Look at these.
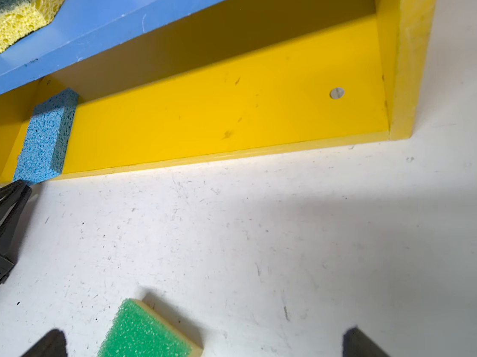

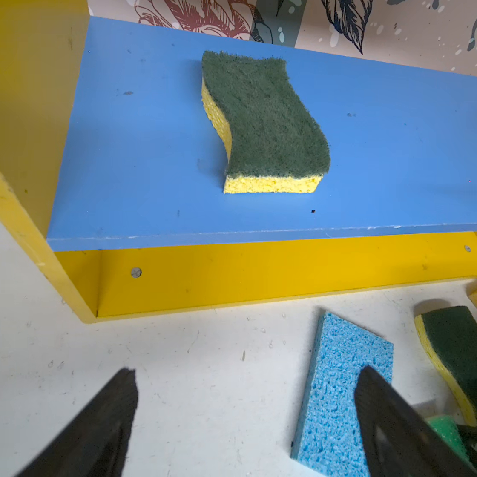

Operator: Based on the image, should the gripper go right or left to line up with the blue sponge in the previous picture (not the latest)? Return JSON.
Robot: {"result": "left"}
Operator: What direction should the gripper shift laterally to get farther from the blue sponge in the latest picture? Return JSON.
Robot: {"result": "left"}
